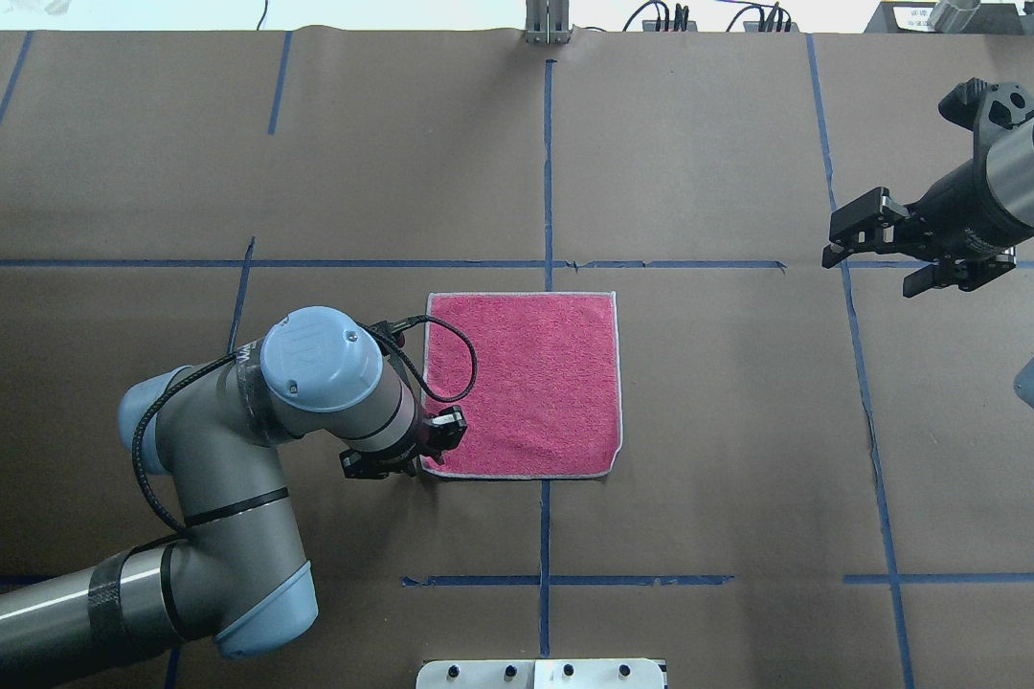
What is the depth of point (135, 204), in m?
0.928
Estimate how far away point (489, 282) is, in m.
0.888
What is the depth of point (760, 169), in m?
0.949
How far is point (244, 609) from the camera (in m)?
0.482
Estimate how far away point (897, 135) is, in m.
0.975
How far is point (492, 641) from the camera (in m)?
0.733
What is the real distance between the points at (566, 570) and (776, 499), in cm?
26.1
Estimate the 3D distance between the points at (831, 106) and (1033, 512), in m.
0.605
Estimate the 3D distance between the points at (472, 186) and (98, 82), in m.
0.585
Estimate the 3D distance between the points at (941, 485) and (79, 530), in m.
1.005
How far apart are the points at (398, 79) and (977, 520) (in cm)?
97.6
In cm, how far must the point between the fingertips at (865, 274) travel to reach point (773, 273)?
24.1
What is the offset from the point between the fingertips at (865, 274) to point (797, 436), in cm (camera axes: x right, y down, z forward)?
-1.1, 18.2, 16.3
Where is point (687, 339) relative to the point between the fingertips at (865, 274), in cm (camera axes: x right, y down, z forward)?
-13.7, 6.2, 20.2
